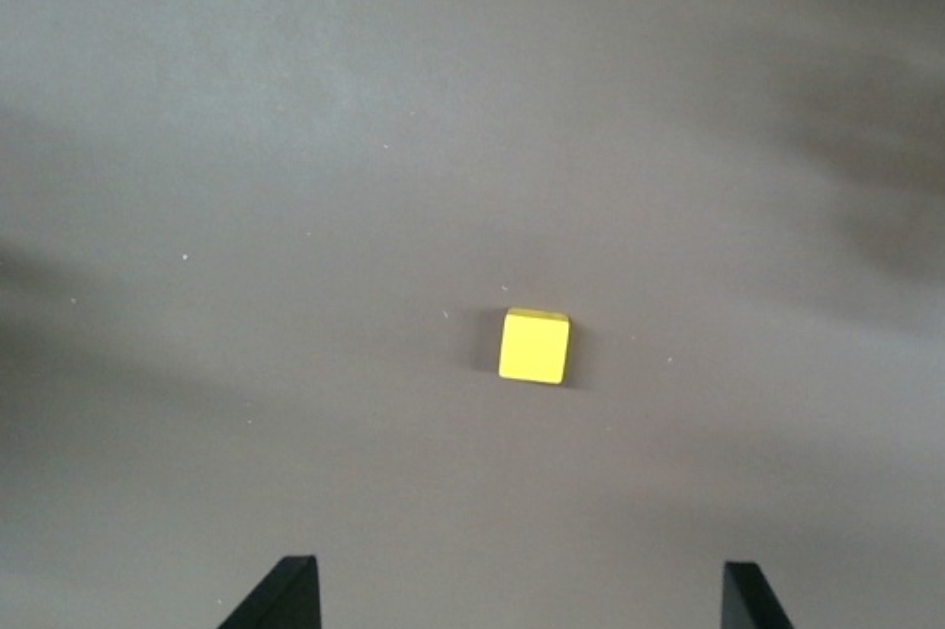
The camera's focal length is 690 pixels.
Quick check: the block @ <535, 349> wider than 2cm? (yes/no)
Yes.
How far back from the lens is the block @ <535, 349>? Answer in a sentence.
In camera coordinates, the block @ <535, 349> has a depth of 529mm.
